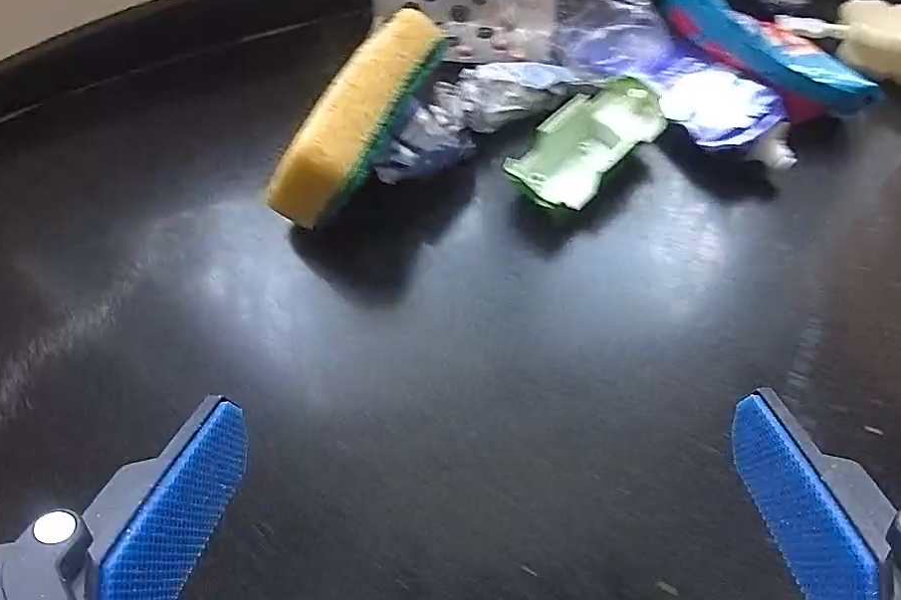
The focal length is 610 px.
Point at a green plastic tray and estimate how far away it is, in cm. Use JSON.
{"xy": [581, 144], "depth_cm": 27.1}
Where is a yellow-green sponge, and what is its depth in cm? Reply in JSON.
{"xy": [354, 114], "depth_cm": 23.5}
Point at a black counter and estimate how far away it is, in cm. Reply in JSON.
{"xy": [482, 378], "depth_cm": 23.3}
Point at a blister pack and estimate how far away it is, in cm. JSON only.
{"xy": [482, 20], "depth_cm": 35.0}
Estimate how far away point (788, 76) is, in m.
0.278
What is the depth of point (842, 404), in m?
0.213
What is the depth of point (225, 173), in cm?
30.2
